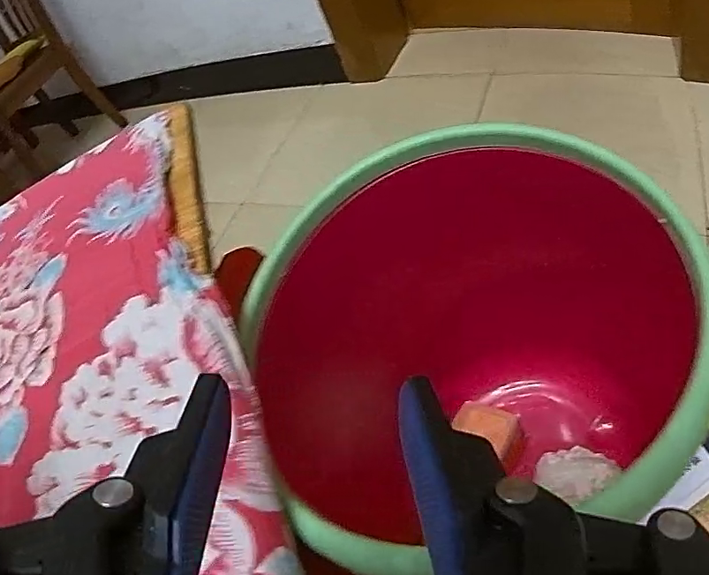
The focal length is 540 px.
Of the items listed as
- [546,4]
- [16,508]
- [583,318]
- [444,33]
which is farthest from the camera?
[444,33]

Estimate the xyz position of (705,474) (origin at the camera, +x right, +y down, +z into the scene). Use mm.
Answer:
(285, 155, 353)

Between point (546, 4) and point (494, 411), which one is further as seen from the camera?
point (546, 4)

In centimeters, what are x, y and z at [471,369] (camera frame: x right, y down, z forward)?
(9.9, 6.9, 44.6)

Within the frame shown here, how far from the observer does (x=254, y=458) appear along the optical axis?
20.8 cm

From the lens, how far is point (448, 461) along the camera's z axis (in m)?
0.090

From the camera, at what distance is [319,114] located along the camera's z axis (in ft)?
4.594

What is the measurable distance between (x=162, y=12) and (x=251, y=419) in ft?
5.346

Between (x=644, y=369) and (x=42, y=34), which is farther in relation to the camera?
(x=42, y=34)

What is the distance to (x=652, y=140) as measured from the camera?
960 mm

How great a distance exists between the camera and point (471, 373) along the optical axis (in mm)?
447

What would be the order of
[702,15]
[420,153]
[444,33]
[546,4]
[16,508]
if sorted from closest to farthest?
[16,508]
[420,153]
[702,15]
[546,4]
[444,33]

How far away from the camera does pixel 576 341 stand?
405mm

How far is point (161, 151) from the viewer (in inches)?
15.16

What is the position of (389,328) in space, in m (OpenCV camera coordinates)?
(0.025, 0.029, 0.389)

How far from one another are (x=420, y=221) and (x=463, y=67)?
113.6cm

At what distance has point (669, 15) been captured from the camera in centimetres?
109.3

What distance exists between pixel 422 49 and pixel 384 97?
23.0 centimetres

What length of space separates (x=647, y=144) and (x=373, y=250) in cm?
88.4

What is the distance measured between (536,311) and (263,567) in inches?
11.39

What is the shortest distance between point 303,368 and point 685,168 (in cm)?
91.5

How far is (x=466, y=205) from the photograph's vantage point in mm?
337
